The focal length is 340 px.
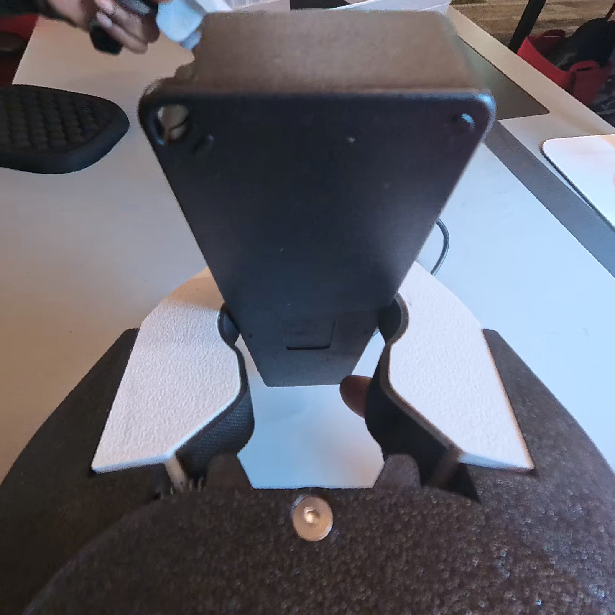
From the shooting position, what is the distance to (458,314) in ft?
0.314

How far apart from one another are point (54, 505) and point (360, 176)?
73 millimetres

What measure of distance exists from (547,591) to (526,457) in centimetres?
2.2

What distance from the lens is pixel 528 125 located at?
1.376 feet

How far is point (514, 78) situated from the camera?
484 mm

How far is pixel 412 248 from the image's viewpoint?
73 mm

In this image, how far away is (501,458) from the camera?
6.3cm

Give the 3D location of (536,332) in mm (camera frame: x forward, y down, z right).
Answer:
(269, 18, 183)

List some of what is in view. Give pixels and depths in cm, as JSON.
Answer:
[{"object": "black USB hub", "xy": [315, 184], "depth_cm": 5.5}, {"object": "table", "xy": [55, 249], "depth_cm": 29.3}]

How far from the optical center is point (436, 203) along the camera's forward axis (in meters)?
0.059

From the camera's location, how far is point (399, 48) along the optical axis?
4.6 cm

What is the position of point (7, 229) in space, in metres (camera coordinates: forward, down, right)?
(0.303, -0.072, -0.269)

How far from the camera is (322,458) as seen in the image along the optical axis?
0.219m

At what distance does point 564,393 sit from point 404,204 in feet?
0.857

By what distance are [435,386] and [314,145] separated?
0.185ft
